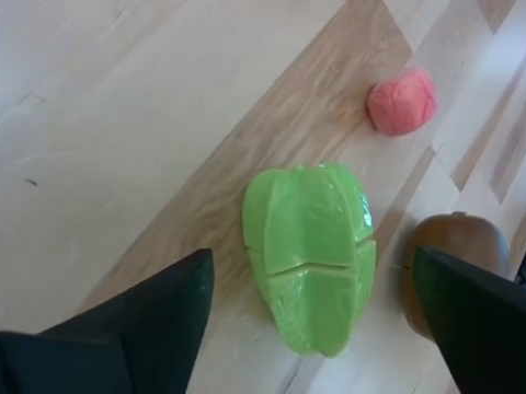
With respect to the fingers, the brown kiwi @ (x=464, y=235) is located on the right.
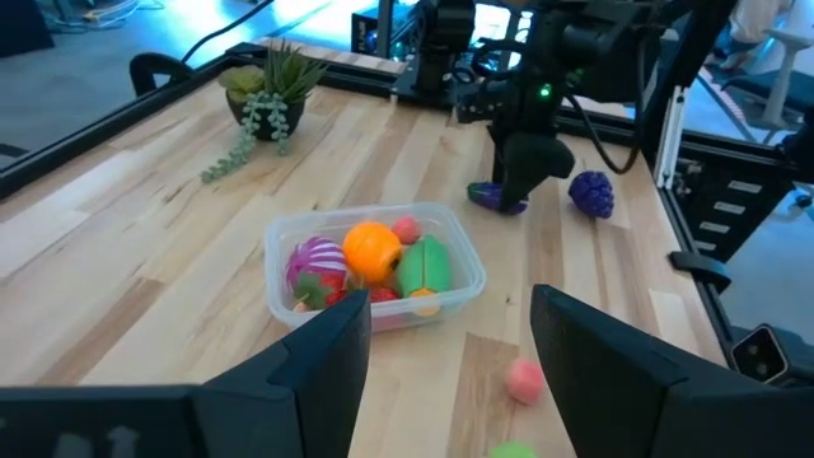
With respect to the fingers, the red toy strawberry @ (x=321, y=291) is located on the left.
